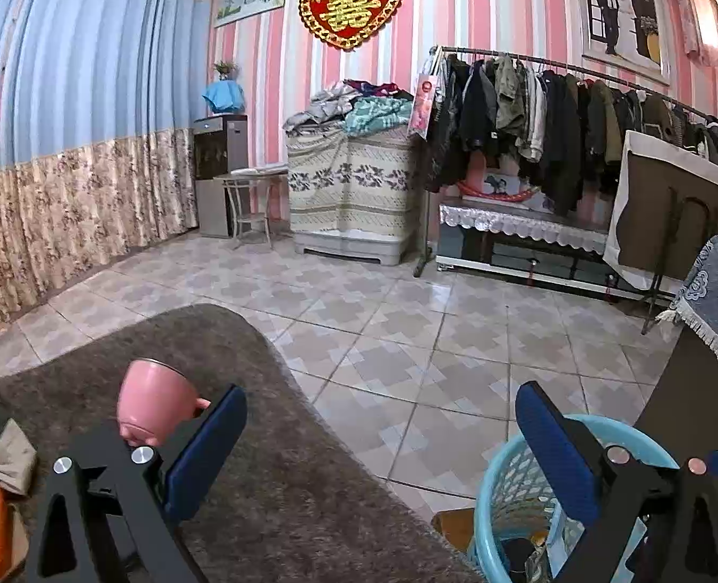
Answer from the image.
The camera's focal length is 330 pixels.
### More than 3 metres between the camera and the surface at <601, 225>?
nope

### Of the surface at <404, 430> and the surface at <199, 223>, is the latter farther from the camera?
yep

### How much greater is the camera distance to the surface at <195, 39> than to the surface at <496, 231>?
around 0.27 metres

